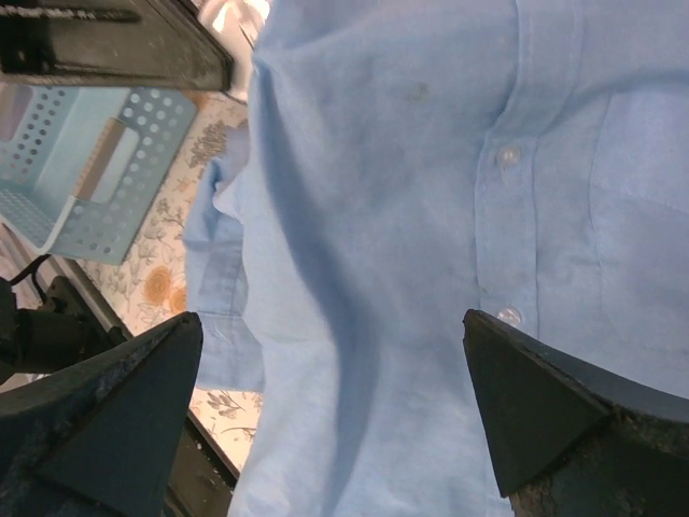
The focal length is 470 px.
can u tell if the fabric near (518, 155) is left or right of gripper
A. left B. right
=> B
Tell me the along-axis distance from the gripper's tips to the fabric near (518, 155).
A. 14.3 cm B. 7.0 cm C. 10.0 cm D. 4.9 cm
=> C
